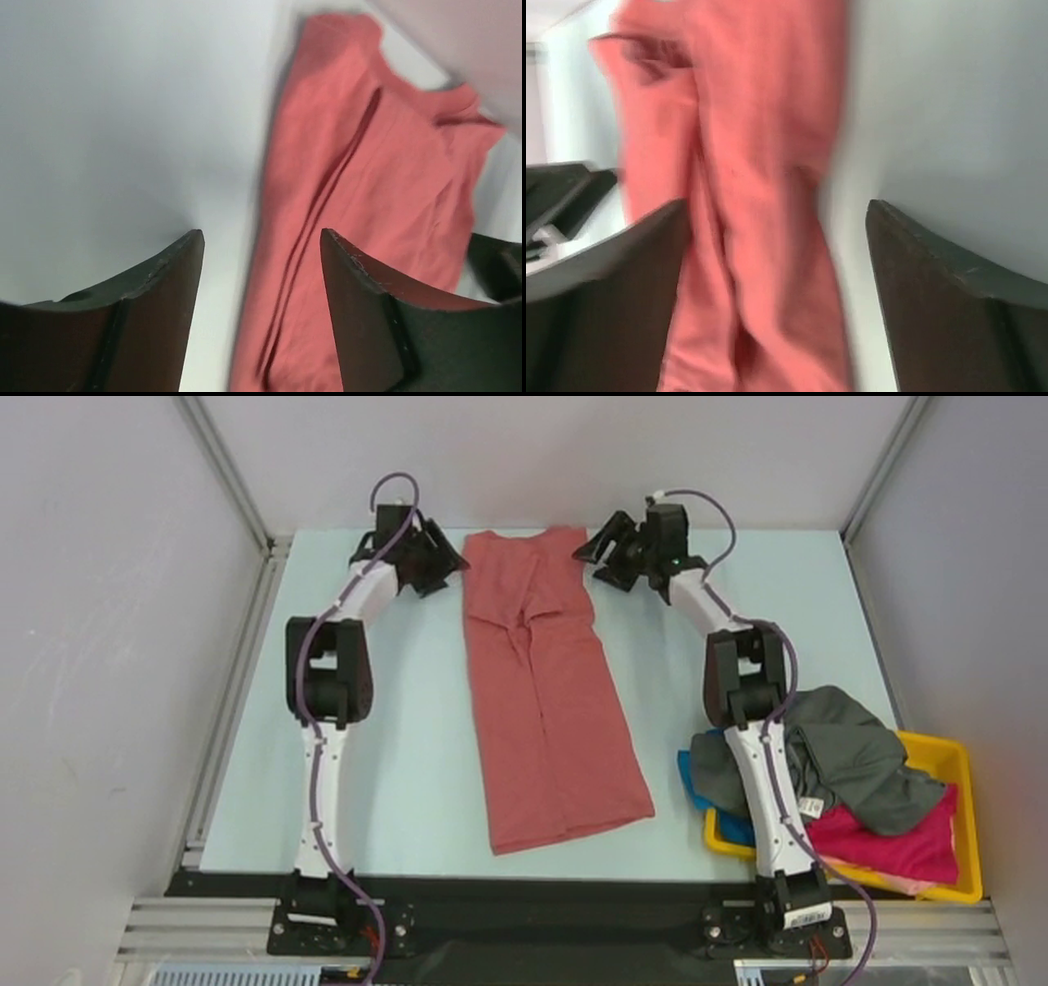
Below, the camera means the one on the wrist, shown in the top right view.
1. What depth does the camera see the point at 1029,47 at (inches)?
Around 4.7 in.
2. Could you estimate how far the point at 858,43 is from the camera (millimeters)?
164 mm from the camera.
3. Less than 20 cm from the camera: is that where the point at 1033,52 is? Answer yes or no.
Yes.
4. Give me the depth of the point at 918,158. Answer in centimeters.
Around 15.1 cm.
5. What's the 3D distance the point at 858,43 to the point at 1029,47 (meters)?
About 0.065 m, straight-line.
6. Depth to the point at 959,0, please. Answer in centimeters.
The depth is 13.4 cm.
